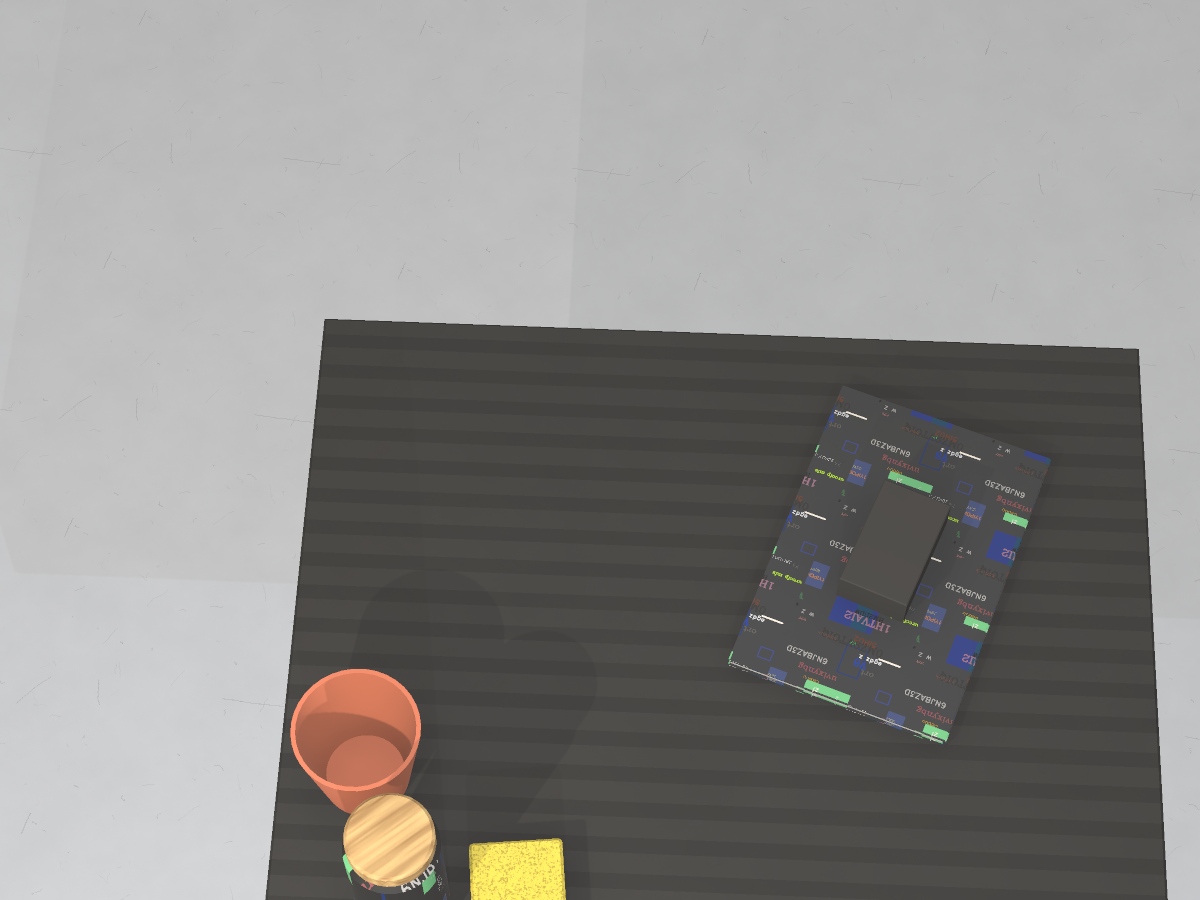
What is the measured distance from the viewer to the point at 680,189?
9.260ft

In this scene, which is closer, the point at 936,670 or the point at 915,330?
the point at 936,670

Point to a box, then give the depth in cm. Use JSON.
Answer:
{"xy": [893, 550], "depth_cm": 184.4}

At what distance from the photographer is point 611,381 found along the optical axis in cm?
194.7

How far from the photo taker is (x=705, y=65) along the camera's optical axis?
2.892m

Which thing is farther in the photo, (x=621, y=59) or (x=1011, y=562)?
(x=621, y=59)

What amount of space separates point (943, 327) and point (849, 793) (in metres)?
1.022

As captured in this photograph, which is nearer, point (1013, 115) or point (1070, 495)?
point (1070, 495)

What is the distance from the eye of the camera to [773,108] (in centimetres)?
286.8

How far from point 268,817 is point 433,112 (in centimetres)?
79.4

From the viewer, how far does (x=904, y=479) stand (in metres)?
1.901

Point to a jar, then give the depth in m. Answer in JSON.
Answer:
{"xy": [394, 851], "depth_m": 1.642}

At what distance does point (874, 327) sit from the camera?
2.748m

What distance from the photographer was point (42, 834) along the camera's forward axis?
2508 mm

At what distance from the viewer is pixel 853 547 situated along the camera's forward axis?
6.057 feet

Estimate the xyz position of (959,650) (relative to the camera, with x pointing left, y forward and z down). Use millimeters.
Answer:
(-245, 1843, 137)

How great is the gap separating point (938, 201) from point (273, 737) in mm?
887

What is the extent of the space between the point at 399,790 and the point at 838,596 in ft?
1.088

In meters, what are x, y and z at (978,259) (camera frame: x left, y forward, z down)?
(-0.390, 2.784, -0.196)
